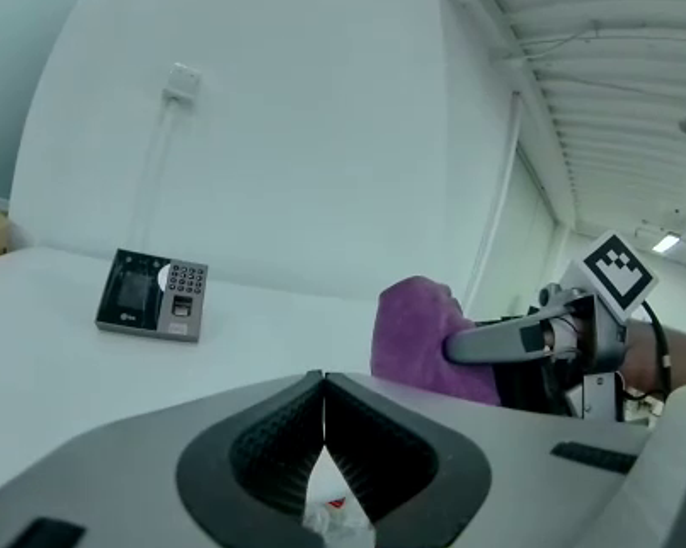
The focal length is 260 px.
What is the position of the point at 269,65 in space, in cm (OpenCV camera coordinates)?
(-21.4, -63.6, 62.1)

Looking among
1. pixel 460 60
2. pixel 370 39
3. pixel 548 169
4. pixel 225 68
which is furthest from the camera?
pixel 548 169

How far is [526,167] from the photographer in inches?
98.67

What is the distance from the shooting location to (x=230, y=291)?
0.63 meters

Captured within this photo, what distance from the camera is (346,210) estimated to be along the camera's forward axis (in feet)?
3.16

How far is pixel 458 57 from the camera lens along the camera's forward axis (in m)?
1.11

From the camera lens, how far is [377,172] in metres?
1.00

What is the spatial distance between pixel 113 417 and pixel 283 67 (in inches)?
36.30

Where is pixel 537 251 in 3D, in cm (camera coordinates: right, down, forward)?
(312.1, -32.5, 363.0)

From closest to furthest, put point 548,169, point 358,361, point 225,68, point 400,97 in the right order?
point 358,361, point 225,68, point 400,97, point 548,169

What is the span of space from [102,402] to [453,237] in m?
1.68

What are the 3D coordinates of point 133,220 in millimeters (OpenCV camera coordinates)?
(-558, -137, 551)

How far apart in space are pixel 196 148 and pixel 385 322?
2.256 ft

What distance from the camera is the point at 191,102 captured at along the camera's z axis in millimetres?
543

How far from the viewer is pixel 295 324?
567 millimetres

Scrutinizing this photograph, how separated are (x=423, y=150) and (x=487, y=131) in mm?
794

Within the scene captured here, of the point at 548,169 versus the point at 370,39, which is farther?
the point at 548,169

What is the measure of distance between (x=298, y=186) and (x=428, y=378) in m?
0.75

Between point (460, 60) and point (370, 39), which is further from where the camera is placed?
point (460, 60)

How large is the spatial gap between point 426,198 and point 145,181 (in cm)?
119.0

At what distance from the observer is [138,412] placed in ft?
0.67

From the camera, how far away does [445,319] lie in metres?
0.23
